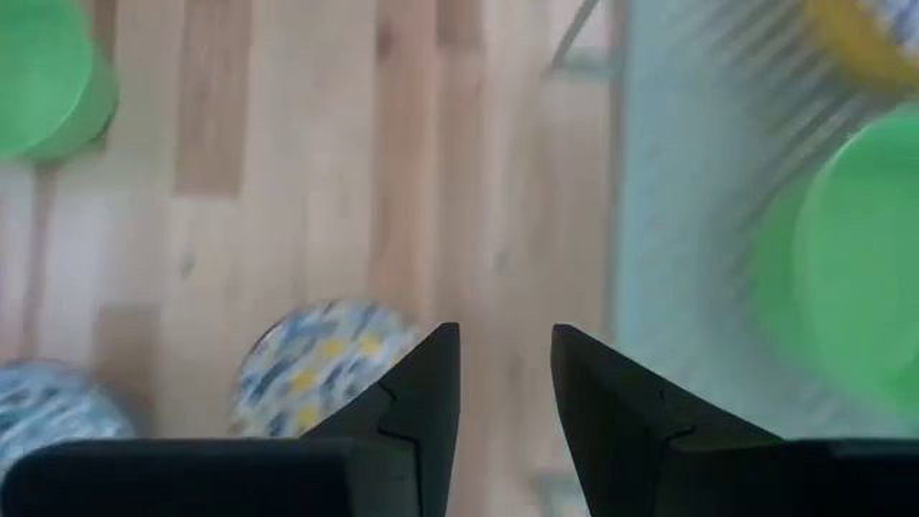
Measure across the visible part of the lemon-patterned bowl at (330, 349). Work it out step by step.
Actual span ≈ 10.5 cm
Edges: (231, 427), (383, 307)
Span in pixels = sqrt((383 - 231)^2 + (427 - 307)^2) = 194 px
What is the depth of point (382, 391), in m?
0.07
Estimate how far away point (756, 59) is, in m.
0.21
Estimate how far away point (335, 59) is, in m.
0.33
